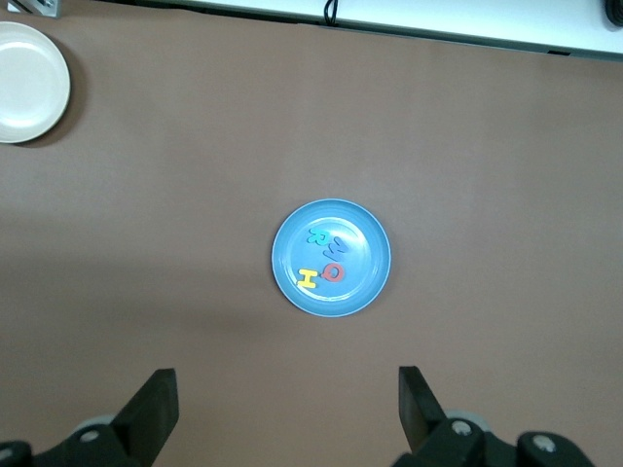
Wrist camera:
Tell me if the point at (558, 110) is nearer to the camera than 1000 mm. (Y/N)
Y
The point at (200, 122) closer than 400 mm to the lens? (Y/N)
N
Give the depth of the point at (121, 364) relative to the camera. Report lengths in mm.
647 mm
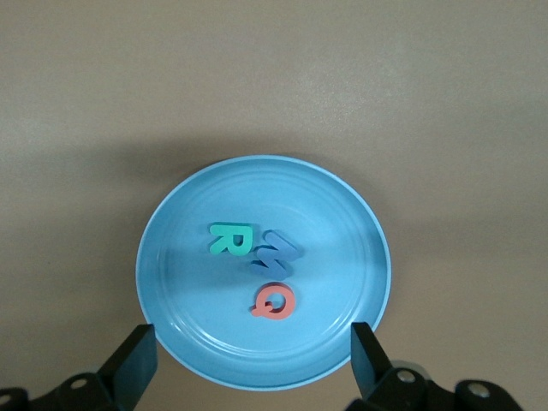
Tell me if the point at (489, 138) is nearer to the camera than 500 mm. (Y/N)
Y
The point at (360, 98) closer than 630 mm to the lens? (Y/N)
Y
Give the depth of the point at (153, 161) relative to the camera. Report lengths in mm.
260 mm
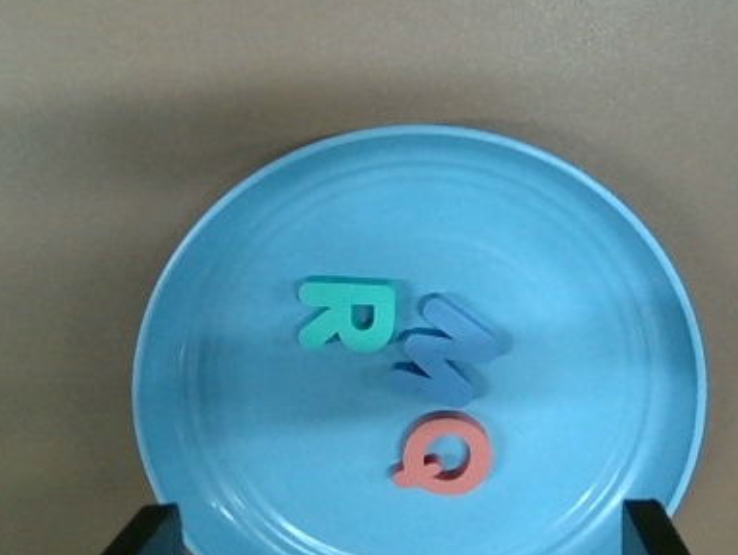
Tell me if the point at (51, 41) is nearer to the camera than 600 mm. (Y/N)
Y
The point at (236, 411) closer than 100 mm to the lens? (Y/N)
N
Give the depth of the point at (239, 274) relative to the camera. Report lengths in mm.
267 mm
